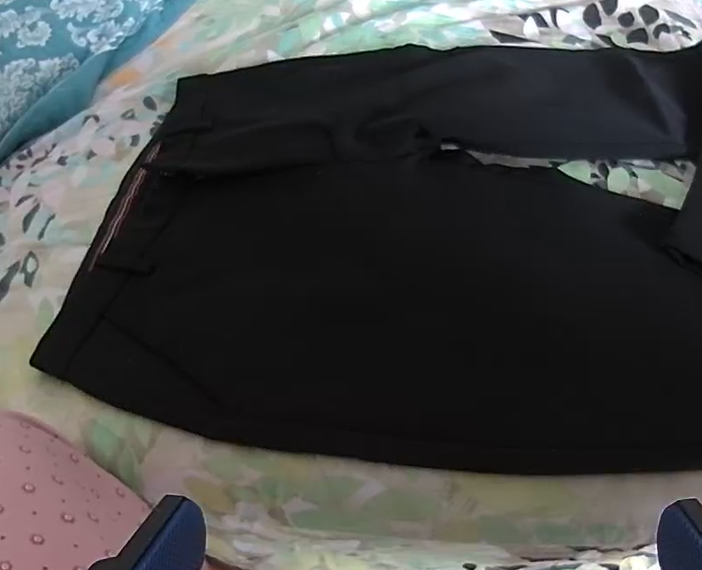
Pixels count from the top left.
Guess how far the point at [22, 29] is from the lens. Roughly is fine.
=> Looks like 0.60 m.
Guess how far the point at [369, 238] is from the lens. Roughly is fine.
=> Looks like 0.37 m.
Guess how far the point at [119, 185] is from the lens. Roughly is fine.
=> Looks like 0.49 m.
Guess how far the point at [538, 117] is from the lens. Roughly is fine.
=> Looks like 0.44 m.
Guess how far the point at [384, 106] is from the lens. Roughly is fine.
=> Looks like 0.44 m.
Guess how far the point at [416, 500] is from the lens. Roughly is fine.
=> Looks like 0.28 m.
